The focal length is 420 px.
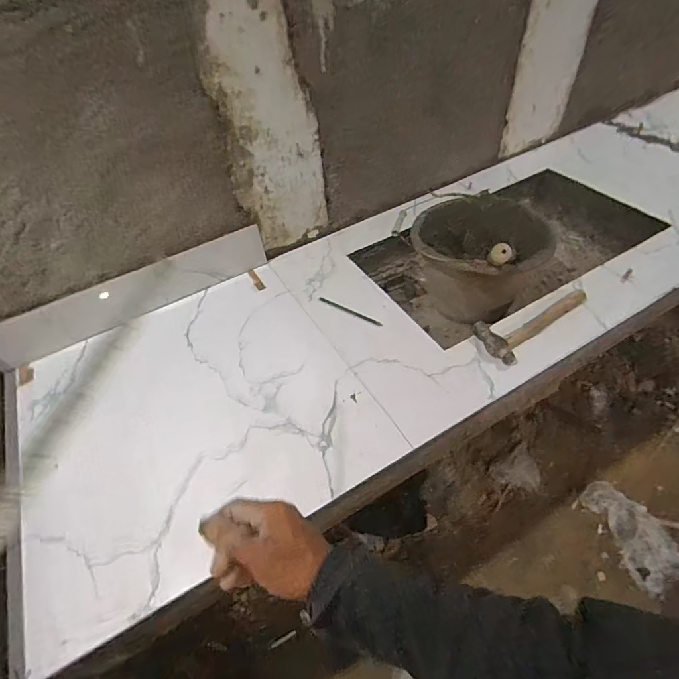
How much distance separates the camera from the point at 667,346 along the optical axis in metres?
1.55

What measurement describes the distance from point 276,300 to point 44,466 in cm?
52.3

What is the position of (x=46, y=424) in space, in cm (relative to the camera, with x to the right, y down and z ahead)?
(-53.8, 15.5, 76.9)

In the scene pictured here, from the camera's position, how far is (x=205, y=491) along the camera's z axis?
0.65 m

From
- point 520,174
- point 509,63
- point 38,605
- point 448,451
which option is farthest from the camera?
point 448,451

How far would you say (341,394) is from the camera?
0.75 meters

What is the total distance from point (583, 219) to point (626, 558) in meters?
0.97

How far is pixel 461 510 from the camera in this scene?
1.30 m

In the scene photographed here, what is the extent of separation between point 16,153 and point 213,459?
23.15 inches

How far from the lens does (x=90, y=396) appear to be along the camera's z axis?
80.8cm

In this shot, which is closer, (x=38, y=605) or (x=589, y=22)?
(x=38, y=605)

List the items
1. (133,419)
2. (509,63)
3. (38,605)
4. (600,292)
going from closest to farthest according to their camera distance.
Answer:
1. (38,605)
2. (133,419)
3. (600,292)
4. (509,63)

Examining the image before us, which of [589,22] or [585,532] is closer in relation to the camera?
[589,22]

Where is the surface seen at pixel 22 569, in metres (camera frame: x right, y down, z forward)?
(-0.460, 0.334, 0.608)

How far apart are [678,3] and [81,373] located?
76.31 inches

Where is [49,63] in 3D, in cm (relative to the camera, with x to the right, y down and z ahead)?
(-43.9, -41.7, 63.4)

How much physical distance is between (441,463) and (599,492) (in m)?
0.50

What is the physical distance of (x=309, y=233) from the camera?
1.06m

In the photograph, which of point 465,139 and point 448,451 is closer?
point 465,139

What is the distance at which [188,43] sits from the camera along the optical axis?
2.276 feet

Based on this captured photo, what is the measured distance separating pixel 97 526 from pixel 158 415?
191 mm

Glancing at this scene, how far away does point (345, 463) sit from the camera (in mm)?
664

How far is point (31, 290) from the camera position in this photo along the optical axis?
0.81 m
